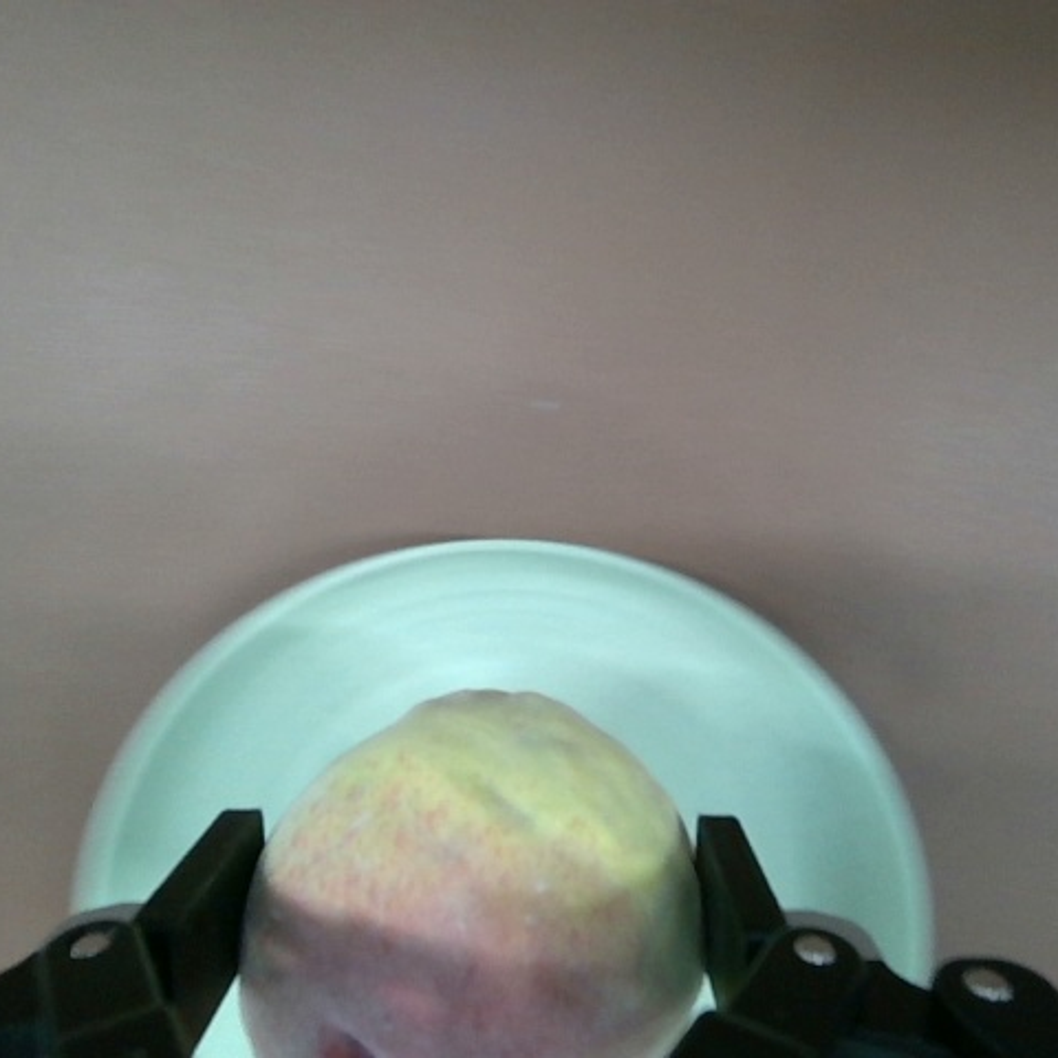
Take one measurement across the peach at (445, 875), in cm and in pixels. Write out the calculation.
Physical size: about 6.7 cm
Opposite edges: (258, 875), (693, 875)
Apparent size = 693 - 258 = 435 px
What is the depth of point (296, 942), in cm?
12.0
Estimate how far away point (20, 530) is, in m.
0.246
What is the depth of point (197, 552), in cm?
24.6
